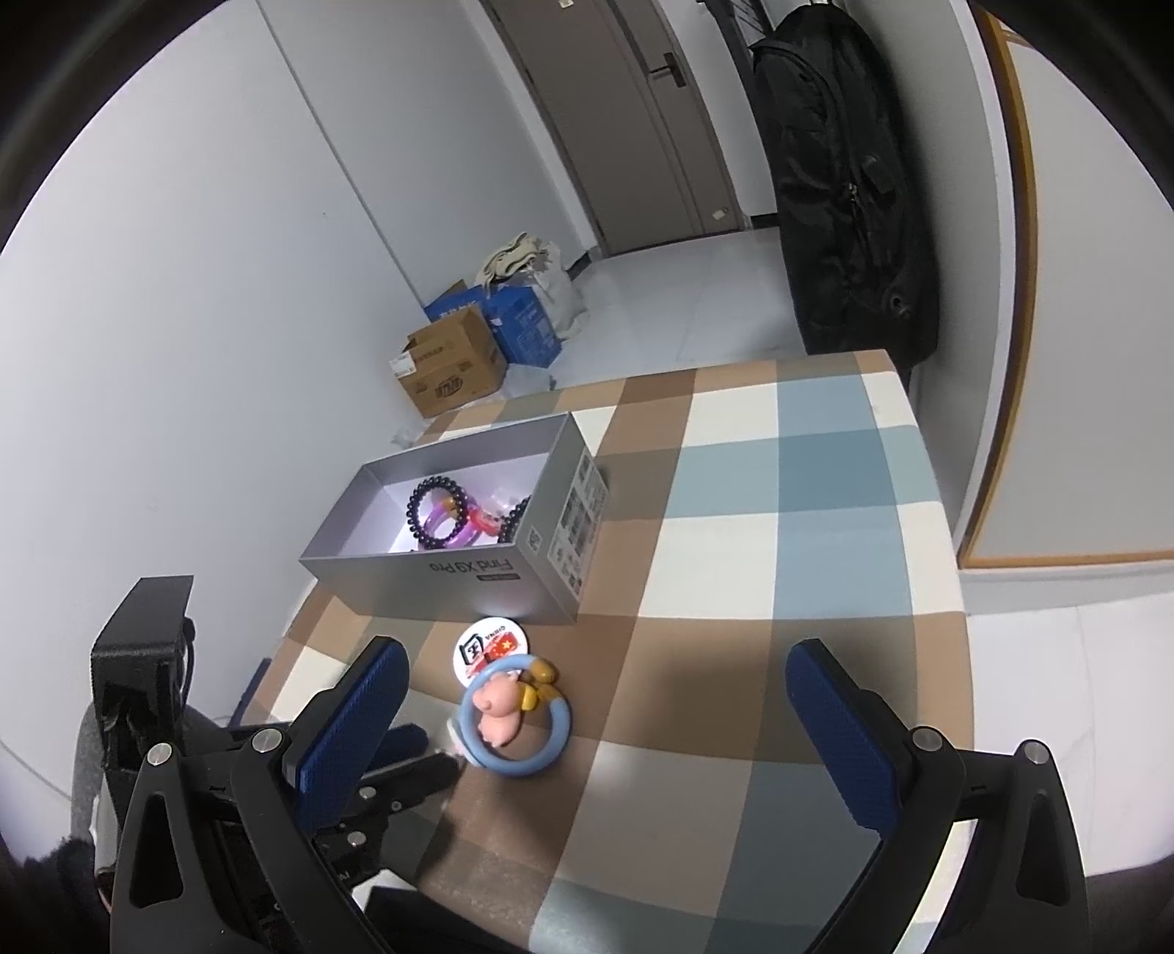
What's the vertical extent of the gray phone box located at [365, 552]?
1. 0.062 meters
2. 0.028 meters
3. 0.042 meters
1
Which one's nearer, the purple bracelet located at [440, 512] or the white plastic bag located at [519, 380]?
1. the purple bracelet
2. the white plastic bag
1
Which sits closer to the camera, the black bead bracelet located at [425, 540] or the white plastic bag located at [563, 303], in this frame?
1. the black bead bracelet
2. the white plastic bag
1
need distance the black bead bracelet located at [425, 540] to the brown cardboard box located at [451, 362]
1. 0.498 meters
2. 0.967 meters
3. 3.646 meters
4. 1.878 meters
2
